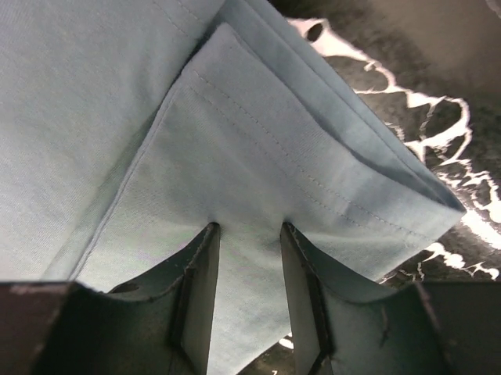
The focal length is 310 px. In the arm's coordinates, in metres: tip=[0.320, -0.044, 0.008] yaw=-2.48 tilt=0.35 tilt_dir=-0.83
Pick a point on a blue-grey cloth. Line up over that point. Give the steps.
Blue-grey cloth: at (159, 119)
Where the gripper would land: (250, 226)
Gap right in the picture ≈ -0.037 m
Gap up in the picture ≈ 0.055 m
Picture right, in the arm's axes = (cos(yaw), sin(yaw)) = (cos(-2.48), sin(-2.48)) = (-0.789, -0.614)
Picture up, in the arm's axes = (-sin(yaw), cos(yaw)) = (0.614, -0.789)
Move = gap right * picture right + gap up * picture up = -0.037 * (-0.789, -0.614) + 0.055 * (0.614, -0.789) = (0.063, -0.021) m
New position = tip + move = (0.320, -0.044) + (0.063, -0.021) = (0.383, -0.065) m
Distance to move = sqrt(0.063^2 + (-0.021)^2) = 0.066 m
Lined up before moving (within 0.02 m)? 0.066 >= 0.02, so no
